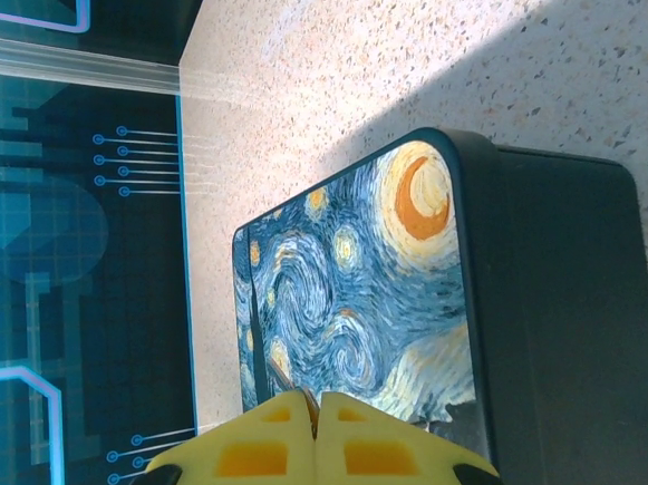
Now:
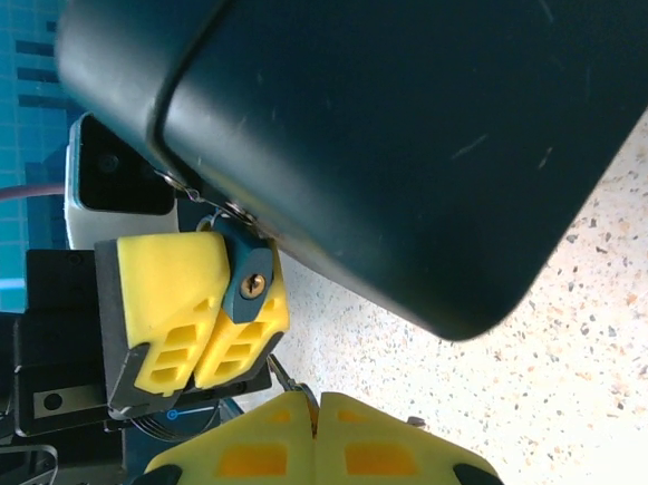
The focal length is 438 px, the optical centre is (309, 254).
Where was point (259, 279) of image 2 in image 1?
out of view
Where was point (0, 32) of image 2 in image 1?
out of view
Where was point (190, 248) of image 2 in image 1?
out of view
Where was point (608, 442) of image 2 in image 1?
out of view
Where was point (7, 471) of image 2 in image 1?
out of view
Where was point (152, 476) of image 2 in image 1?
on the gripper
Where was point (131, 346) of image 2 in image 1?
out of view
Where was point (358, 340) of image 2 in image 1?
hidden
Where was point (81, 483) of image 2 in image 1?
out of view
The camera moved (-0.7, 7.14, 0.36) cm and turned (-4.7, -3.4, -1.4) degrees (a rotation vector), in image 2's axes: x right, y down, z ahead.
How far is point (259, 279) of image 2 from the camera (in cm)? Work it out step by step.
In image 1: out of view, so can't triangulate
Depth: about 13.0 cm
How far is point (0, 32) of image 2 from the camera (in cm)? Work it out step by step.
In image 1: out of view, so can't triangulate
Depth: about 67.9 cm
